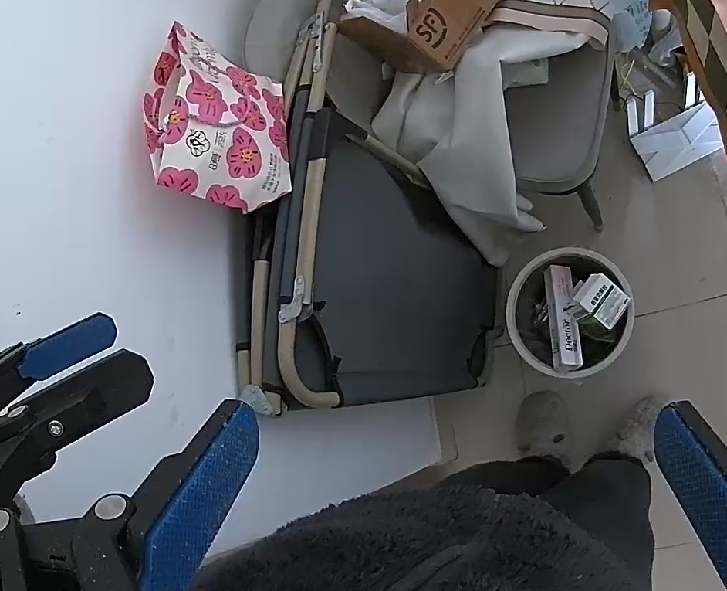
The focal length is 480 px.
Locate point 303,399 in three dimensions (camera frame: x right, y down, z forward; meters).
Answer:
(-0.084, 0.141, 0.633)

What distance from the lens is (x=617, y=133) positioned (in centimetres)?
106.9

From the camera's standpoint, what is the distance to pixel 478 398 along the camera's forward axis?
3.922ft

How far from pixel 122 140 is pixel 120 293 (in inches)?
7.86

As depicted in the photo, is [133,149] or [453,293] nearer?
[133,149]

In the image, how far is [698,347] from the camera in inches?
36.04

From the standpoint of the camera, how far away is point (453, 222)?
97.8 centimetres

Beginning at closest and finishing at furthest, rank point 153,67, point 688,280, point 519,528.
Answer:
point 519,528
point 153,67
point 688,280

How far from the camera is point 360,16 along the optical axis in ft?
1.954

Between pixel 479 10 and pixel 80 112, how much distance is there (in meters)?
0.614

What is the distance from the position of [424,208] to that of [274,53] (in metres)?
0.397

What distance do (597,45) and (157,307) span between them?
31.02 inches

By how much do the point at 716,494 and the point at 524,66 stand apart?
2.628 feet

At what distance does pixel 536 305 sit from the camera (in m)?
1.000

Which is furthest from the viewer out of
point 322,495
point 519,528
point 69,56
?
point 322,495

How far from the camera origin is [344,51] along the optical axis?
72.6 centimetres

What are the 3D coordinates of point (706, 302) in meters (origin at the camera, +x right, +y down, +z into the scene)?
(0.808, 0.029, 0.914)

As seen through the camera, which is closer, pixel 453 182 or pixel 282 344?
pixel 282 344

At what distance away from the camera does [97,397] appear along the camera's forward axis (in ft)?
0.431

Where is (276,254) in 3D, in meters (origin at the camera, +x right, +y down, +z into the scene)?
(-0.118, -0.053, 0.632)

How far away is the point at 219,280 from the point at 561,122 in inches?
24.10

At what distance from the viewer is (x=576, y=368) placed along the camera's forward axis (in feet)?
2.703
